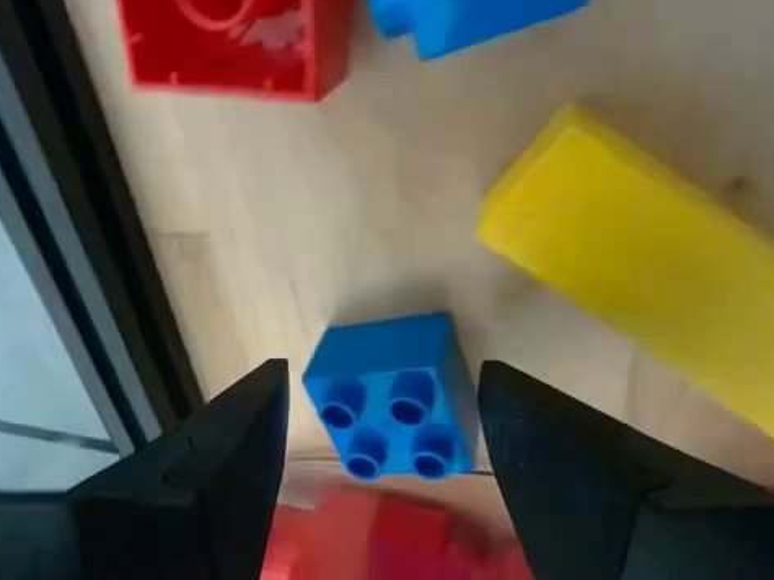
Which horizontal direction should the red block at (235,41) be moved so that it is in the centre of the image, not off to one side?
right
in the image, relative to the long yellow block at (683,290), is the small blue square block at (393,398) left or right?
left
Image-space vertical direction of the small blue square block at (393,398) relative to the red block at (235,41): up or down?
down
